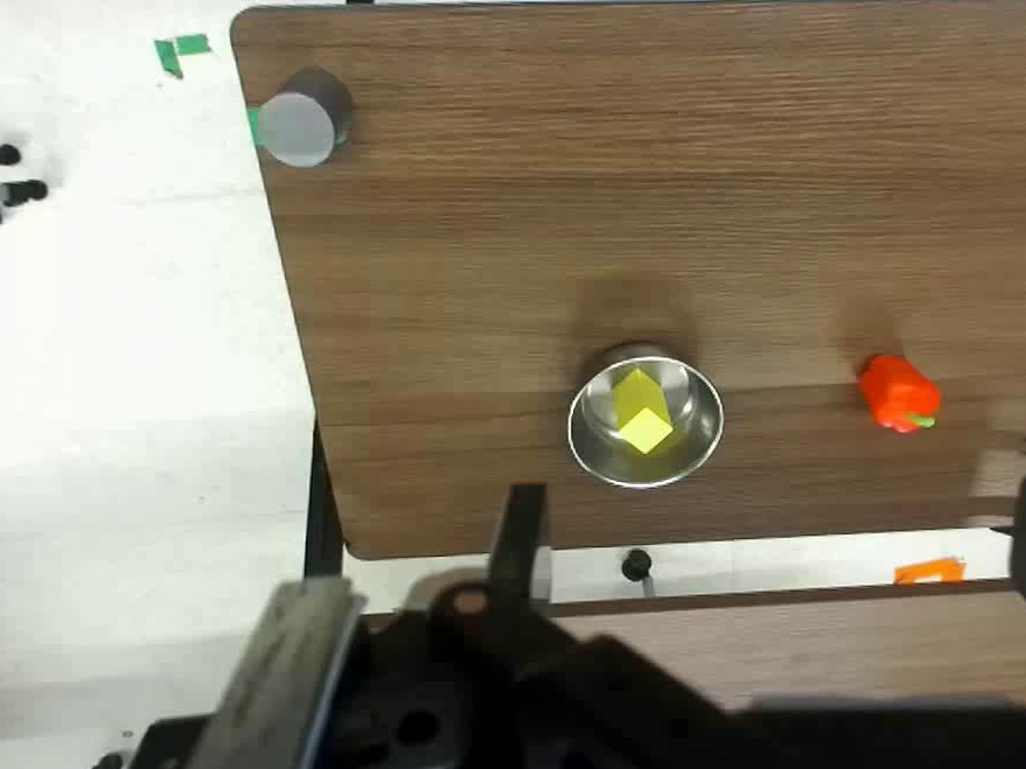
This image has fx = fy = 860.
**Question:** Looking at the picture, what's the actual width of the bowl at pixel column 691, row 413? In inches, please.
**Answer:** Something like 5.0 in.

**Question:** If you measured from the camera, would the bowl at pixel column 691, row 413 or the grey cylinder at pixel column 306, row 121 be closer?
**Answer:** It's the grey cylinder.

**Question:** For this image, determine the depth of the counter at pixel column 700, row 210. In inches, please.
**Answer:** Estimated at 24.1 in.

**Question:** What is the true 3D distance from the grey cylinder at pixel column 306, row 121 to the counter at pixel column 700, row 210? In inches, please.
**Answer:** I'd say 10.4 in.

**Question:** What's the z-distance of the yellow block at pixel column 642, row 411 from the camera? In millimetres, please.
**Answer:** 652 mm, roughly.

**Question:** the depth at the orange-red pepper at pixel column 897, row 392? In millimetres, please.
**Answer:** Estimated at 647 mm.

